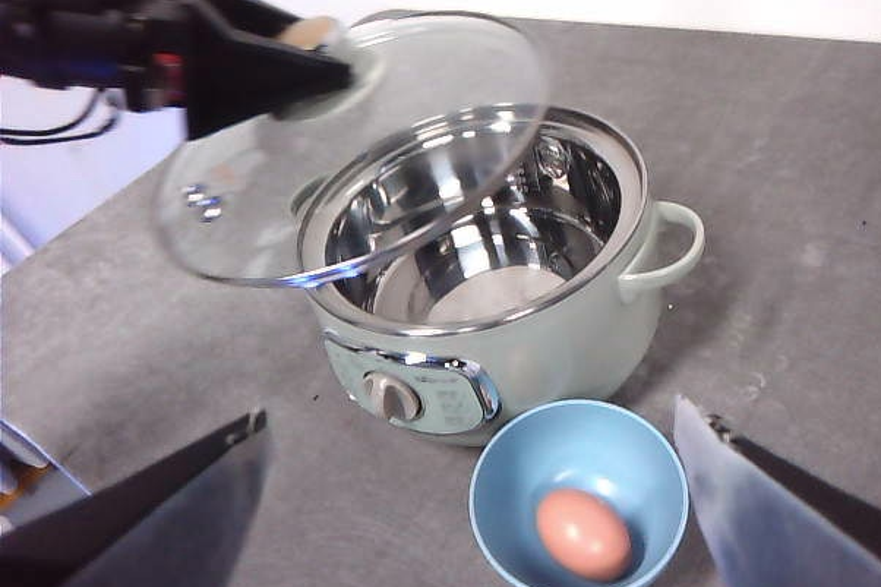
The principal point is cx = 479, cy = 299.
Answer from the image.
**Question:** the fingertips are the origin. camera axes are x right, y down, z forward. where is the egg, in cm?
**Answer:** [5.5, 10.1, 23.2]

